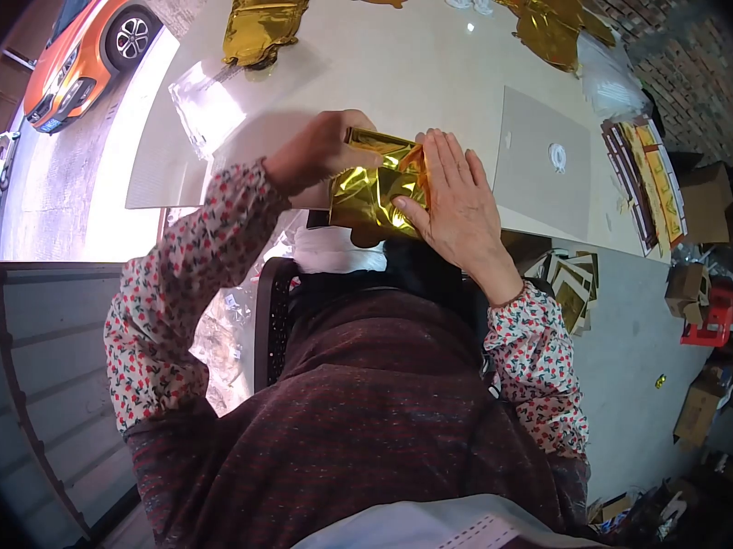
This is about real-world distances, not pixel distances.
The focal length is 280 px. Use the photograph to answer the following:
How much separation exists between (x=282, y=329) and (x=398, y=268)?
0.24 m

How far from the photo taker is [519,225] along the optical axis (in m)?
0.30

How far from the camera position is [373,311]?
417 millimetres

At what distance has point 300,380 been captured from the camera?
273mm

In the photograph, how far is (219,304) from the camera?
1142 mm

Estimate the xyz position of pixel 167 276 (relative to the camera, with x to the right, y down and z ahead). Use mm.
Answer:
(-174, 2, 201)

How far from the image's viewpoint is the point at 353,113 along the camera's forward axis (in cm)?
25.2

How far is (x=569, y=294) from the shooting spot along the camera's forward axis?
74.7cm

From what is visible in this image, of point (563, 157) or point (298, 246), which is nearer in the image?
point (563, 157)

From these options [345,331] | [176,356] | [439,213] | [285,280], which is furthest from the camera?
[285,280]

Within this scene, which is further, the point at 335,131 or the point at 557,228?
the point at 557,228

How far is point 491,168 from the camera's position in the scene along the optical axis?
30.8cm

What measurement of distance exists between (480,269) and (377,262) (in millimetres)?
261

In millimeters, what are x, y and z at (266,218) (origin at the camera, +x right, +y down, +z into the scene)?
(-85, -48, 226)

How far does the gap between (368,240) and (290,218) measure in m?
0.80

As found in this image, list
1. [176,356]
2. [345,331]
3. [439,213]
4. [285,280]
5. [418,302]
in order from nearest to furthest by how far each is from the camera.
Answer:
[176,356] → [439,213] → [345,331] → [418,302] → [285,280]

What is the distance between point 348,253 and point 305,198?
0.21 metres

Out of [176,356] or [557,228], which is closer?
[176,356]

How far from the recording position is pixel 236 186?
0.673 feet

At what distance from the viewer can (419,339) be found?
34.3cm

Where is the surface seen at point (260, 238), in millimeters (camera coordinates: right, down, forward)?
(-94, -31, 236)

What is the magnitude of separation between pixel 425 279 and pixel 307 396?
290 millimetres

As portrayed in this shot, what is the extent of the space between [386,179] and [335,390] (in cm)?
22.6
